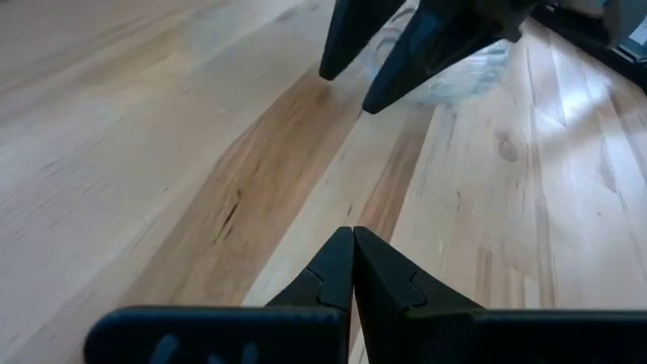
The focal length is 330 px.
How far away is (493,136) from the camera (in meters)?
0.252

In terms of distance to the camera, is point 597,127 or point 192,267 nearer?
point 192,267

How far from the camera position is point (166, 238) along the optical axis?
11.9cm

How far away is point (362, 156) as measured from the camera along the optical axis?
18.3 cm

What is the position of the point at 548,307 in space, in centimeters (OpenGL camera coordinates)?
(11.8, -6.6, -17.0)

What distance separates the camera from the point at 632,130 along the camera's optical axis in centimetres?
38.3

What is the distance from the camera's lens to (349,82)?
0.220m

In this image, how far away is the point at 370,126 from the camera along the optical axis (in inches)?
7.95

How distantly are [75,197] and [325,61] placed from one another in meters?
0.143

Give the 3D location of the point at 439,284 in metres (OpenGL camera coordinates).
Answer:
(0.024, -0.021, -0.067)

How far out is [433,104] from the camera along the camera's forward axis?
245 mm

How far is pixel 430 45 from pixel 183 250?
142 mm

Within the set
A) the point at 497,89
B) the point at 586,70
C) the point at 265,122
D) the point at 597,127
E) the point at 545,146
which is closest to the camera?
the point at 265,122

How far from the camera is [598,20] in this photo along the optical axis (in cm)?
12.2

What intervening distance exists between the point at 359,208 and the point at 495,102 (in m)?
0.201

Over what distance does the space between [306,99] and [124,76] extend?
9.2 cm

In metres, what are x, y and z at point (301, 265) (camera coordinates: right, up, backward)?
(-0.009, -0.034, -0.133)

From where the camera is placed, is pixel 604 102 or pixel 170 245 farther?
pixel 604 102

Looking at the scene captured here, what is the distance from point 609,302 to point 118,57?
0.987 ft

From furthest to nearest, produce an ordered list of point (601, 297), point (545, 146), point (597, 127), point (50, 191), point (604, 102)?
point (604, 102) > point (597, 127) > point (545, 146) > point (601, 297) > point (50, 191)

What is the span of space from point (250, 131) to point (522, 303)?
0.535 ft

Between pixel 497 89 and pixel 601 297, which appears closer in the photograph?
pixel 601 297

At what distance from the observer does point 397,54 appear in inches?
6.41
